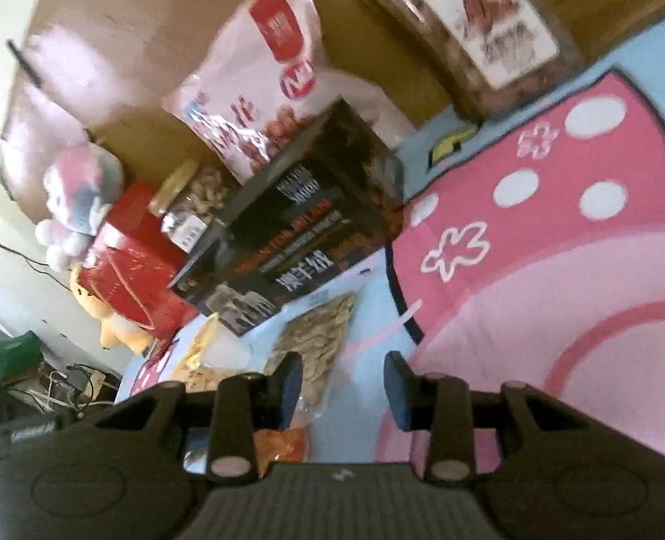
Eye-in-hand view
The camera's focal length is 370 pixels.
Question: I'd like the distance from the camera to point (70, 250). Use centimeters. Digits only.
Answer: 49.1

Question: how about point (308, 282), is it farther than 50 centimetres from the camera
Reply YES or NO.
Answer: NO.

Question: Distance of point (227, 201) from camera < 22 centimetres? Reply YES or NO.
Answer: NO.

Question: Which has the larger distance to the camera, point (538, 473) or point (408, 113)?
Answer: point (408, 113)

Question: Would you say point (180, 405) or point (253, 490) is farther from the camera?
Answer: point (180, 405)

